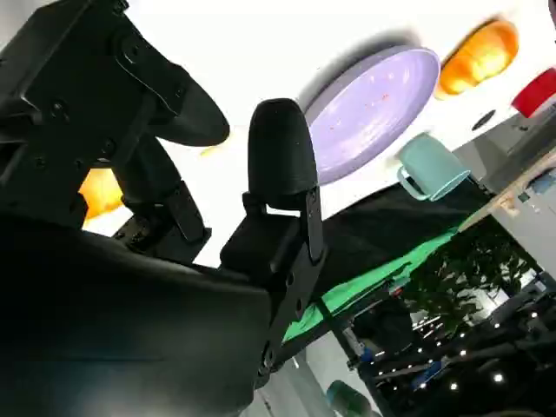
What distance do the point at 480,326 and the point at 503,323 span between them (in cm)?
26.8

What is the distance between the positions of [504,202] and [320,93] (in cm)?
229.0

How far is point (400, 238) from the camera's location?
104.8cm

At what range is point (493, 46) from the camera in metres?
0.375

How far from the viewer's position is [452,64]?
40.1 centimetres

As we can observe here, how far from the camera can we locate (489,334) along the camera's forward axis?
14.762 feet

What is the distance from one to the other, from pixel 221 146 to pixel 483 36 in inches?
12.65

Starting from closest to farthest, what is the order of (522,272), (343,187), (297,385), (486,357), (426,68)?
(426,68) < (343,187) < (297,385) < (522,272) < (486,357)

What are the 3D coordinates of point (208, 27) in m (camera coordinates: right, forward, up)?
(-0.043, 0.206, 0.113)

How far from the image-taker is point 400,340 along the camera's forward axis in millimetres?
3487

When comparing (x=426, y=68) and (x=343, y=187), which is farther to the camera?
(x=343, y=187)

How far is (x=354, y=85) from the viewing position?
33.2 centimetres

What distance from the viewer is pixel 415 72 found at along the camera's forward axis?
36.6 centimetres

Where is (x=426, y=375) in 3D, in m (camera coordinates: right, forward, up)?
(2.088, 4.774, -2.324)

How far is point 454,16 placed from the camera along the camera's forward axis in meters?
0.340

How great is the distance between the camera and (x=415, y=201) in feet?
3.656

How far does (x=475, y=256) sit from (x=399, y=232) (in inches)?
124.16

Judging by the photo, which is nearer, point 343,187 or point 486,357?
point 343,187

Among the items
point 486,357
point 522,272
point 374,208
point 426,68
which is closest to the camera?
point 426,68

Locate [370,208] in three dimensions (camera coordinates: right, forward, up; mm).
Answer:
(292, 1083, 12)

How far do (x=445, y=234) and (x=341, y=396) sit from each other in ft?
2.676

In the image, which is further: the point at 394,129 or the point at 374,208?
the point at 374,208

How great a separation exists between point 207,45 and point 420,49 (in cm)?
20.6
